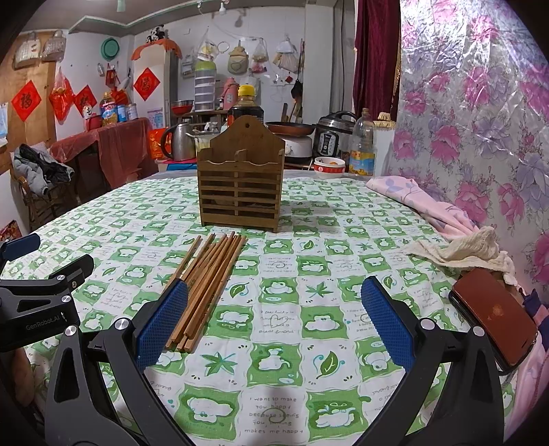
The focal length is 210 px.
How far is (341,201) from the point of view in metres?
0.519

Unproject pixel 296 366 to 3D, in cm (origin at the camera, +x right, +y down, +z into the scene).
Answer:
(1.7, 11.8, 14.0)

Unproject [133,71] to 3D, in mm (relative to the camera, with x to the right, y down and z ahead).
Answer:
(-1969, -2057, 1884)

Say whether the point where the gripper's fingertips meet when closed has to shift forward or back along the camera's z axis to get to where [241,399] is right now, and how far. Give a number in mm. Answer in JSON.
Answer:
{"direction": "back", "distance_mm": 19}

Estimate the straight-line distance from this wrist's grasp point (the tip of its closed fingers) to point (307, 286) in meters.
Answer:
0.119

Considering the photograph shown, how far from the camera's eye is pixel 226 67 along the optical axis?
1977mm

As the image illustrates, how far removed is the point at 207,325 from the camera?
175mm

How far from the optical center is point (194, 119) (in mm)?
2052

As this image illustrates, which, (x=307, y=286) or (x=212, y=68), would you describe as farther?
(x=212, y=68)

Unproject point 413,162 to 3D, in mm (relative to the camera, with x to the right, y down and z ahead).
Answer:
(454, -188, 567)

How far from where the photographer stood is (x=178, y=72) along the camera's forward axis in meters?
2.000

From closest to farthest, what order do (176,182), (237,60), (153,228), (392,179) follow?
(153,228)
(392,179)
(176,182)
(237,60)

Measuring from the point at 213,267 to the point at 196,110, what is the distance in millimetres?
2277

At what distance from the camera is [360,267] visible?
0.875 feet

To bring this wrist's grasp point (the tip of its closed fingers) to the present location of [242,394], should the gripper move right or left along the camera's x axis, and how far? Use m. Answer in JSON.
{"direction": "left", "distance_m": 0.025}

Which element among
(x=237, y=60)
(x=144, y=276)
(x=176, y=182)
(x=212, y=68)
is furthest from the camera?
(x=237, y=60)

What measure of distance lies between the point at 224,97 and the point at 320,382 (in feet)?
7.689

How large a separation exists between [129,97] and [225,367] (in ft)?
10.721

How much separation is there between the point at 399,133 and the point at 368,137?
0.135 m

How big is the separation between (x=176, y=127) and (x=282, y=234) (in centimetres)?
103.4

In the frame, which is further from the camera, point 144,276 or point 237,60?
point 237,60

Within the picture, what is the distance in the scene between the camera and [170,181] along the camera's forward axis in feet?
2.199

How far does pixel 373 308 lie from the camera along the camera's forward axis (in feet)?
0.303

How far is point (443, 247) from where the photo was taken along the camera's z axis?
311 mm

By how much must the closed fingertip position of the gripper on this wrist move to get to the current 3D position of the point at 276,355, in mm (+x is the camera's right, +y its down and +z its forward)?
(0, 77, 21)

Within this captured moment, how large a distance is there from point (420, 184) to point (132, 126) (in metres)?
2.254
